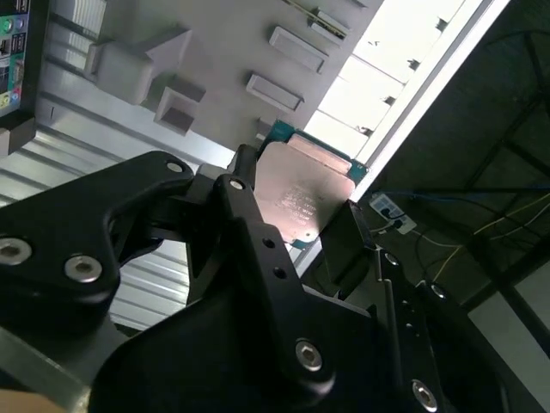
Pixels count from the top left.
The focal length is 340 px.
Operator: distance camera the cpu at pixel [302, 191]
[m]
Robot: 0.145 m.
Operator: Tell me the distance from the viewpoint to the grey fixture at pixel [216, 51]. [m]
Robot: 0.325 m from the camera.
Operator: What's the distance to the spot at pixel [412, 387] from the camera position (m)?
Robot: Its depth is about 0.067 m.
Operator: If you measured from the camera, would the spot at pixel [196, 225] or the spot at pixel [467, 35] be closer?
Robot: The spot at pixel [196, 225] is the nearer one.
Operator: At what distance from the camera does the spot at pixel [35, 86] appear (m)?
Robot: I'd estimate 0.332 m.
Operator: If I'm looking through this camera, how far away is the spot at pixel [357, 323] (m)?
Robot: The camera is 0.086 m from the spot at pixel [357, 323].
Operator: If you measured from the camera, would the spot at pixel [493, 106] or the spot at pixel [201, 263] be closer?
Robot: The spot at pixel [201, 263] is closest.
